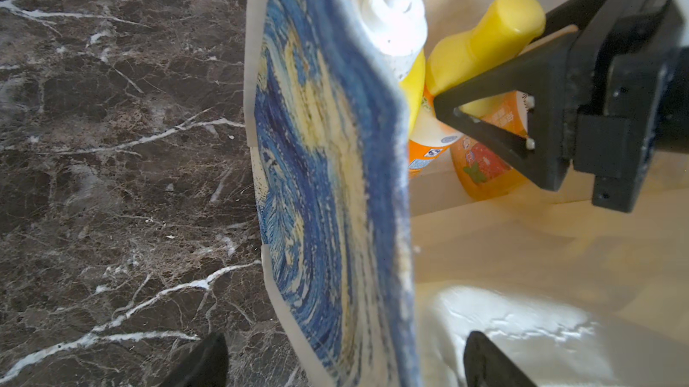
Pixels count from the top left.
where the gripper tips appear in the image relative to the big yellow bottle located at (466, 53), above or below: Below
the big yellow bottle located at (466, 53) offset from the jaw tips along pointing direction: 5 in
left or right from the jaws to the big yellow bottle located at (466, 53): Right
